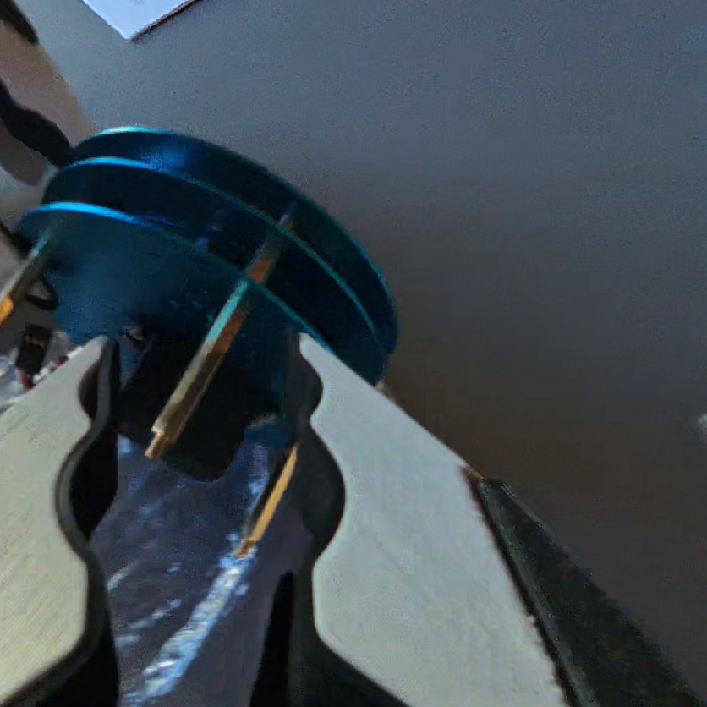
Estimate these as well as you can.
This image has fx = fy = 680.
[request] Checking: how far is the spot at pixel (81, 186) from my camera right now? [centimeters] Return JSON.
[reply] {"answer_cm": 18.4}
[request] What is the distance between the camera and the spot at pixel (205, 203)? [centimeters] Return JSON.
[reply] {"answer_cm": 17.0}
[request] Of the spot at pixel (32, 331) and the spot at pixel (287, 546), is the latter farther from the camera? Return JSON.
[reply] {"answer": true}
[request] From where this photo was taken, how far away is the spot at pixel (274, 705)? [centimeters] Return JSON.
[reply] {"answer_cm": 21.1}
